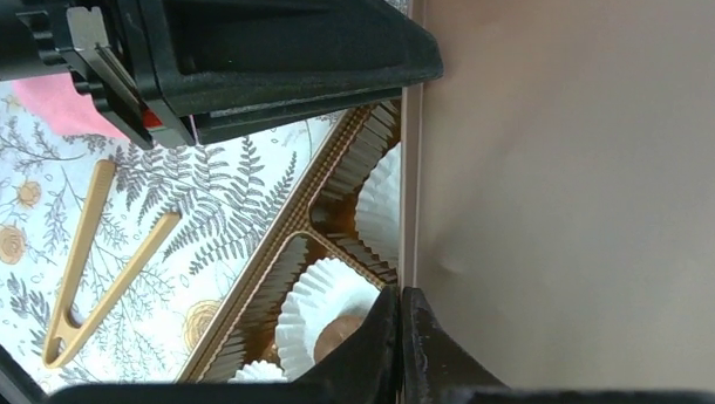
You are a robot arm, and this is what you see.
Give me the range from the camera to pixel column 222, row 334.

242 mm

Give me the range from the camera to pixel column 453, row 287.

153 mm

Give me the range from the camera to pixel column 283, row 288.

262 mm

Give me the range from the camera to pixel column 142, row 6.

128 mm

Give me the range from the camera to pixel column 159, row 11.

128 mm

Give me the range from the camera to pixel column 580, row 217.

156 mm

